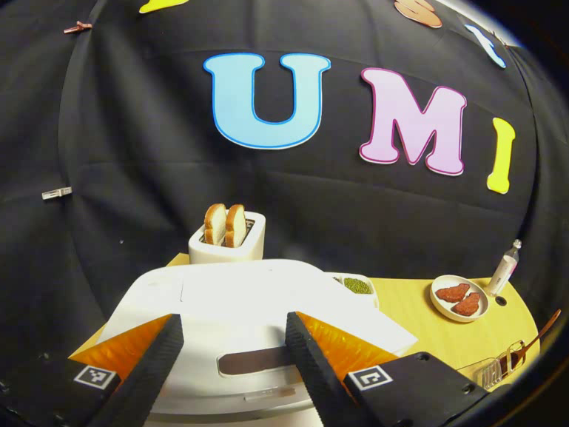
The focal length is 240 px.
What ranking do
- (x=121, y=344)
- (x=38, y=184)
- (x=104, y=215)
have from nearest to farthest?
(x=121, y=344) < (x=38, y=184) < (x=104, y=215)

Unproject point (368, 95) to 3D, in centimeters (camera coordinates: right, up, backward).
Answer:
(23.2, 33.7, -51.1)

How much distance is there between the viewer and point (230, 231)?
0.42 m

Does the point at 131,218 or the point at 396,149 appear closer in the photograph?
the point at 396,149

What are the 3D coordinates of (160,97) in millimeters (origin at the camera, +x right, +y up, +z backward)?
(-311, 364, -502)

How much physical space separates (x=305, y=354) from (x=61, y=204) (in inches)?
31.89

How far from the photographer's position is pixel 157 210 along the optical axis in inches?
24.49

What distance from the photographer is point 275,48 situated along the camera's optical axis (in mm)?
471

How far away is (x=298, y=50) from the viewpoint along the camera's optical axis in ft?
1.56

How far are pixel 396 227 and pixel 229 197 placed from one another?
467mm

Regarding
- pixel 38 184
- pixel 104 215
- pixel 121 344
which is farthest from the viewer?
pixel 104 215

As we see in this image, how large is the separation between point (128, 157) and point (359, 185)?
2.106 ft

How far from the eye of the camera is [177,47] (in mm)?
446

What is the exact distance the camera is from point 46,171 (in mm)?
420

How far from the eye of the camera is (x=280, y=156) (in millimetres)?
578

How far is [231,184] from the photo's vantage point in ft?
1.98

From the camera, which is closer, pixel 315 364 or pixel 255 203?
pixel 315 364

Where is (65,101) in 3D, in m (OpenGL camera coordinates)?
(-0.654, 0.424, -0.417)

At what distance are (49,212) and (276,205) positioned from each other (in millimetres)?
698

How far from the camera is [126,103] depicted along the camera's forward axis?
49.0cm

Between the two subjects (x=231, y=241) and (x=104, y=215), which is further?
(x=104, y=215)

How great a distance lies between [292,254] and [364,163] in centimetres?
34.4

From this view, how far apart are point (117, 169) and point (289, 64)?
591 mm
